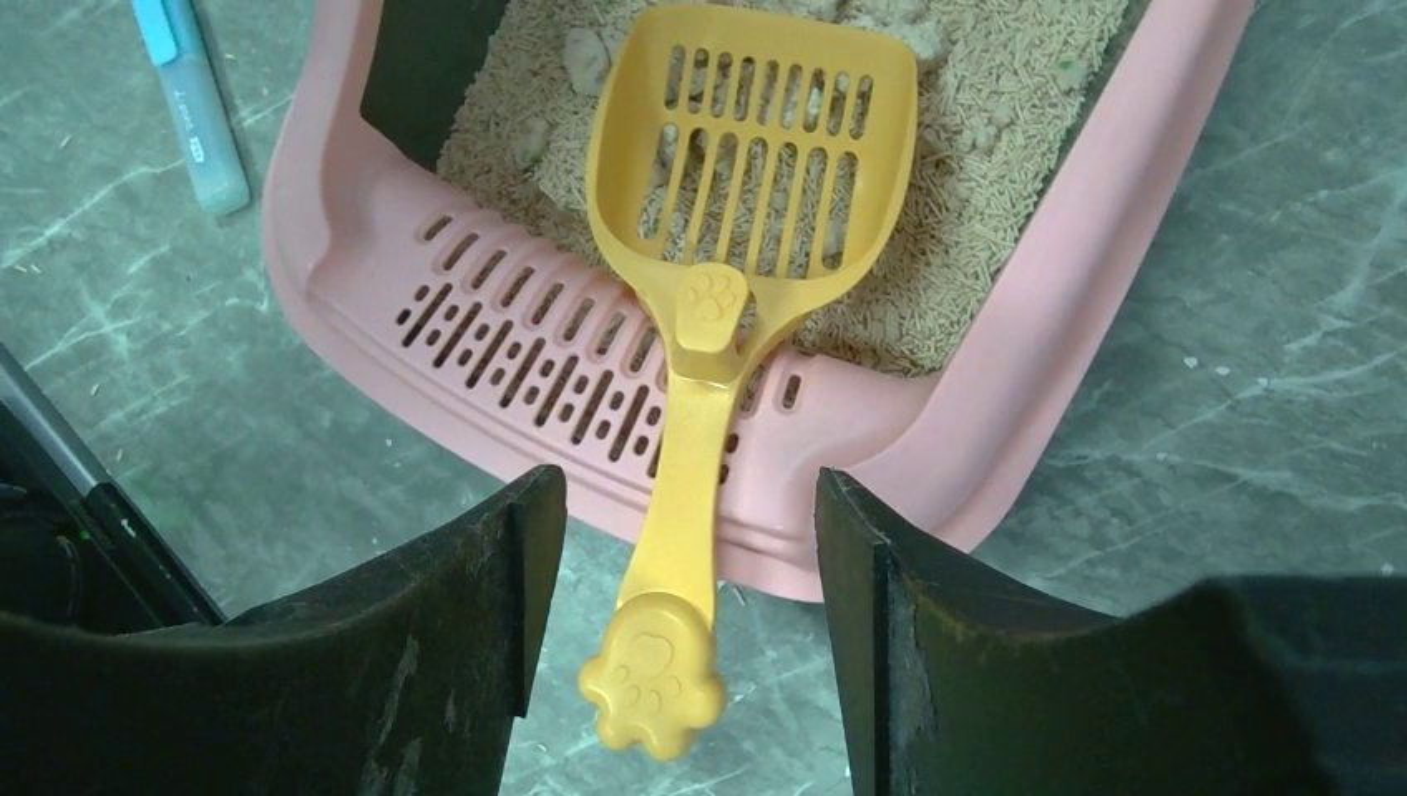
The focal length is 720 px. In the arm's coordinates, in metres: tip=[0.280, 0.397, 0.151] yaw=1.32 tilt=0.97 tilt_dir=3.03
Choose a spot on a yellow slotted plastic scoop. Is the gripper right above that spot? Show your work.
Yellow slotted plastic scoop: pixel (749, 161)
Spot straight below the gripper: (742, 476)
Offset right in the image: about -0.004 m
Offset up in the image: about 0.113 m
Image right, in the arm's axes = (cos(yaw), sin(yaw)) = (cos(1.32), sin(1.32)) = (0.248, 0.969)
Image up, in the arm's axes = (-sin(yaw), cos(yaw)) = (-0.969, 0.248)
Move = offset right * image right + offset up * image up = -0.004 * (0.248, 0.969) + 0.113 * (-0.969, 0.248) = (-0.110, 0.024) m
Target = tip + move = (0.280, 0.397) + (-0.110, 0.024) = (0.170, 0.421) m
Length of the move = sqrt((-0.110)^2 + 0.024^2) = 0.113 m
Lined up (within 0.02 m)? 0.113 >= 0.02, so no
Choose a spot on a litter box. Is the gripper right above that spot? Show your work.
Litter box: pixel (490, 339)
Spot straight below the gripper: (742, 476)
Offset right in the image: about -0.082 m
Offset up in the image: about 0.044 m
Image right, in the arm's axes = (cos(yaw), sin(yaw)) = (cos(1.32), sin(1.32)) = (0.248, 0.969)
Image up, in the arm's axes = (-sin(yaw), cos(yaw)) = (-0.969, 0.248)
Move = offset right * image right + offset up * image up = -0.082 * (0.248, 0.969) + 0.044 * (-0.969, 0.248) = (-0.063, -0.069) m
Target = tip + move = (0.280, 0.397) + (-0.063, -0.069) = (0.217, 0.328) m
Length of the move = sqrt((-0.063)^2 + (-0.069)^2) = 0.093 m
Lined up (within 0.02 m)? 0.093 >= 0.02, so no
